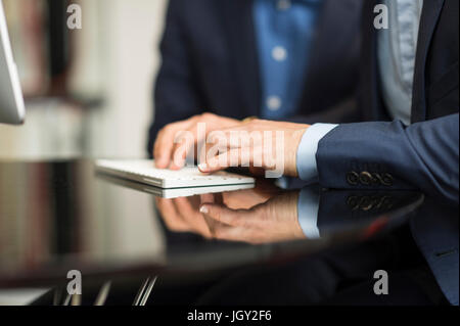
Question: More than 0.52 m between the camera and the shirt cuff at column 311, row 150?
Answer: yes

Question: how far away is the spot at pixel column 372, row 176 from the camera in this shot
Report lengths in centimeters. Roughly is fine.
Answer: 87 cm

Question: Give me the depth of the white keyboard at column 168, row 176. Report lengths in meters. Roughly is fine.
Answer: 0.91 m

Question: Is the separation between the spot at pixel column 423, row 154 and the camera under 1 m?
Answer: yes

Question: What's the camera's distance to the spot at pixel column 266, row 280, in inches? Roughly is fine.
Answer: 42 in

